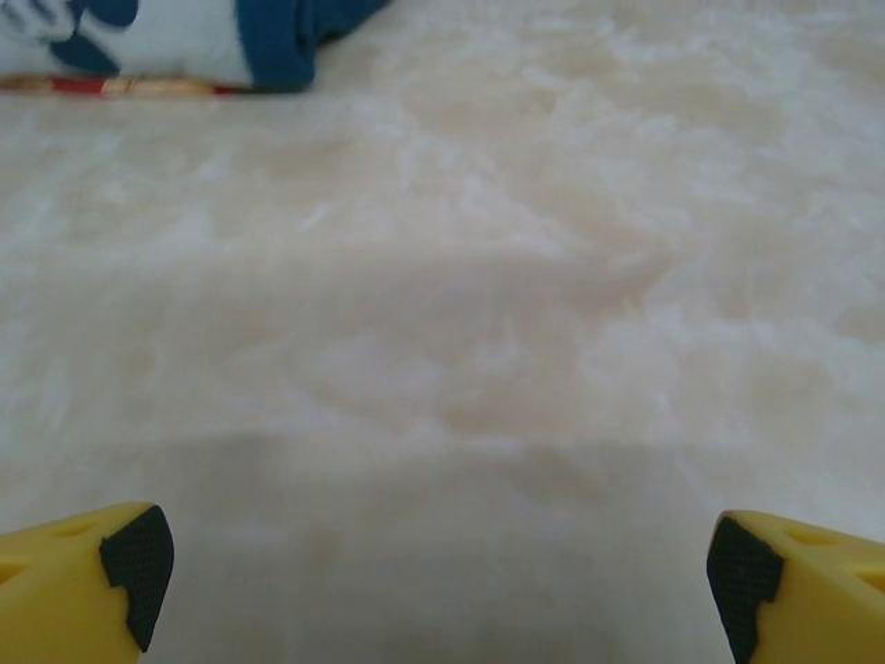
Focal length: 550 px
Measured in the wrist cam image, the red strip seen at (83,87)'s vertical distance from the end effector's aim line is 0.07 metres up.
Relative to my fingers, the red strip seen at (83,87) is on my left.
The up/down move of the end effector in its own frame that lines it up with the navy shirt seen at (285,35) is 0.09 metres up.
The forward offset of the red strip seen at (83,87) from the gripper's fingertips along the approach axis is 0.23 metres.
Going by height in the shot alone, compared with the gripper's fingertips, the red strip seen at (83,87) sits higher.
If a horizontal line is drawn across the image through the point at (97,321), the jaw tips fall below it.
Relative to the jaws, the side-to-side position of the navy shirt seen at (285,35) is 0.07 metres left.
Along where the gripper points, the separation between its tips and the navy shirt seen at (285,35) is 0.20 metres.
